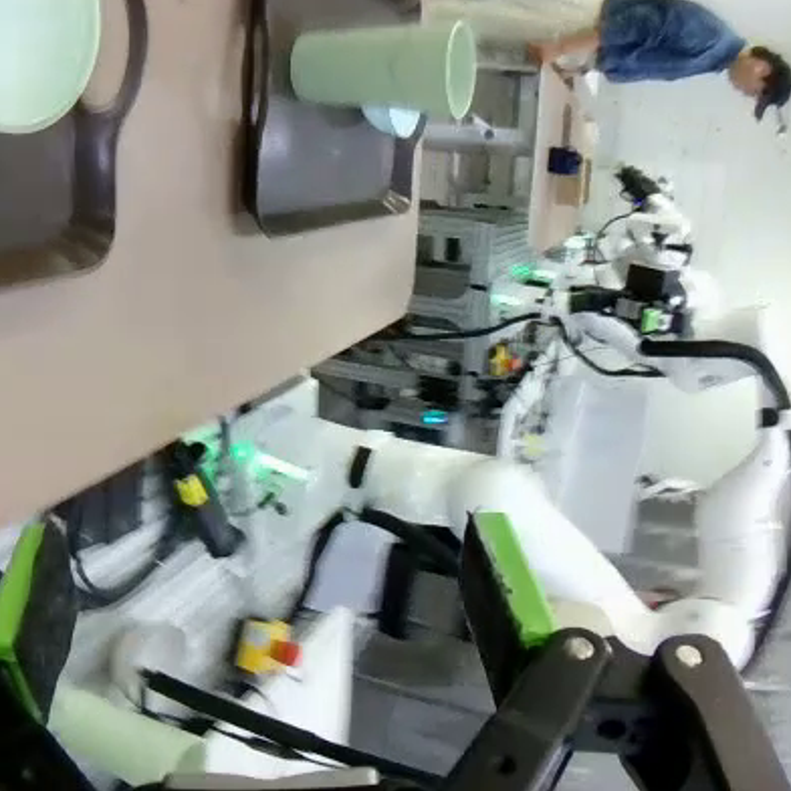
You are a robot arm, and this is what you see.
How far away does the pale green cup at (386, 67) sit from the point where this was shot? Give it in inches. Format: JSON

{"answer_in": 24.0}

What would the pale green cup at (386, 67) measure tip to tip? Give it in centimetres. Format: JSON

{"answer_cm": 17.7}

